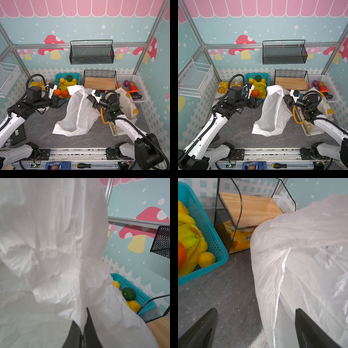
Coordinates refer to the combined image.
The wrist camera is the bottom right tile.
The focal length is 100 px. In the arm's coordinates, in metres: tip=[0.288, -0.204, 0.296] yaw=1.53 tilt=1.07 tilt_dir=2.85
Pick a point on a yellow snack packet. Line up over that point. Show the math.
Yellow snack packet: pixel (241, 238)
Where the gripper would land: (218, 320)
Offset right in the picture ≈ 0.026 m
Offset up in the picture ≈ 0.263 m
Picture right, in the arm's axes = (cos(yaw), sin(yaw)) = (cos(1.53), sin(1.53)) = (0.041, 0.999)
Picture up, in the arm's axes = (-sin(yaw), cos(yaw)) = (-0.999, 0.041)
Move = offset right * picture right + offset up * picture up = 0.026 * (0.041, 0.999) + 0.263 * (-0.999, 0.041) = (-0.262, 0.037) m
Target = tip + move = (0.288, -0.204) + (-0.262, 0.037) = (0.026, -0.167) m
Length of the move = sqrt((-0.262)^2 + 0.037^2) = 0.265 m
Lined up before moving (within 0.02 m)? 0.265 >= 0.02, so no
